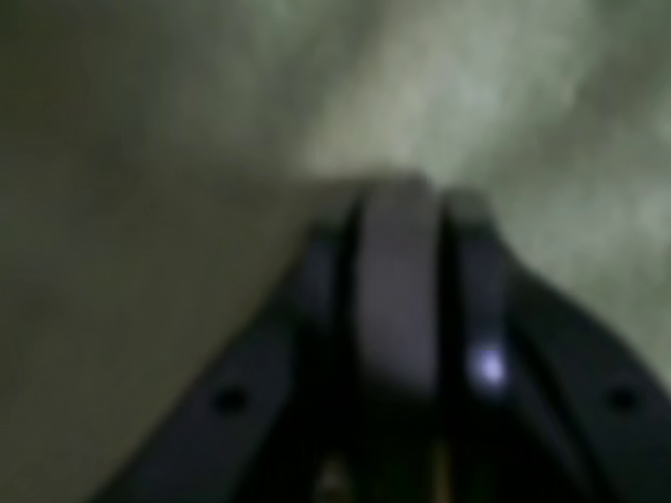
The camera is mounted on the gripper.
how far is the spot at x=637, y=54 from the spot at x=35, y=486 in real life
Answer:
roughly 10.3 centimeters
Which is further off, the spot at x=99, y=150 or the spot at x=366, y=384?
Answer:
the spot at x=99, y=150
Where along the depth axis is the spot at x=432, y=80, counting from the camera?
Answer:
roughly 13.3 centimeters
